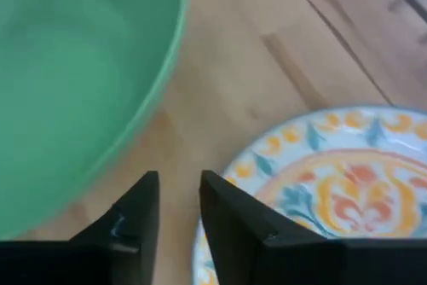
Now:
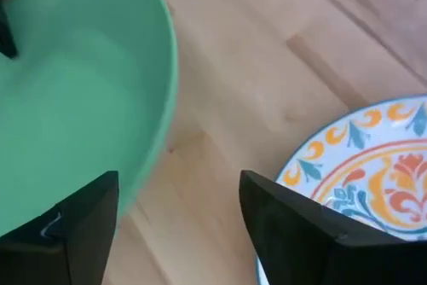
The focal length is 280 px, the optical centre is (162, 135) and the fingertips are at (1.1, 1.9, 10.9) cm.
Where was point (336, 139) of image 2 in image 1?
[293, 137]
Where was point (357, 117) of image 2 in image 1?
[316, 118]
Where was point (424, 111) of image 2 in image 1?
[378, 123]
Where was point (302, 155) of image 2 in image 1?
[258, 148]
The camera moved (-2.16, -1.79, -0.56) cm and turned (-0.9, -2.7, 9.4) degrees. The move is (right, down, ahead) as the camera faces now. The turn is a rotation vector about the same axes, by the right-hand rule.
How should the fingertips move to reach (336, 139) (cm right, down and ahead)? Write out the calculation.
Match in image 1: (293, 137)
Lens distortion: small
With the camera's turn undone = (293, 137) rotated by (0.9, 2.7, -9.4) degrees = (308, 110)
Disparity in y = 110 - 139 = -29 px
Pixels from centre = 110 - 135 = -25 px
Depth = (focal length * move down - pixels from centre * move ahead) / disparity = (280 * (-1.79) - (-25) * (-0.56)) / (-29) = (-501.2 - 14) / (-29) = -515.2 / (-29) = 17.8 cm
Right of the camera = (x - centre x) * depth / focal length = (336 - 162) * 17.8 / 280 = 11.1 cm
Down from the camera = (y - centre y) * depth / focal length = (139 - 135) * 17.8 / 280 = 0.3 cm
Offset = (right, down, depth) - fingertips = (11.1, 0.3, 17.8) - (1.1, 1.9, 10.9) = (10.0, -1.6, 6.9) cm
Is that point where the fingertips would close? no
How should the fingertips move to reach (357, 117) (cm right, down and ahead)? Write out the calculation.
Match in image 1: (316, 118)
Lens distortion: small
With the camera's turn undone = (316, 118) rotated by (0.9, 2.7, -9.4) degrees = (328, 86)
Disparity in y = 86 - 117 = -31 px
Pixels from centre = 86 - 135 = -49 px
Depth = (focal length * move down - pixels from centre * move ahead) / disparity = (280 * (-1.79) - (-49) * (-0.56)) / (-31) = (-501.2 - 27.44) / (-31) = -528.64 / (-31) = 17.1 cm
Right of the camera: about 12.1 cm
Down from the camera: about -1.1 cm
Offset = (right, down, depth) - fingertips = (12.1, -1.1, 17.1) - (1.1, 1.9, 10.9) = (11.0, -3.0, 6.2) cm
Is that point where the fingertips would close? no
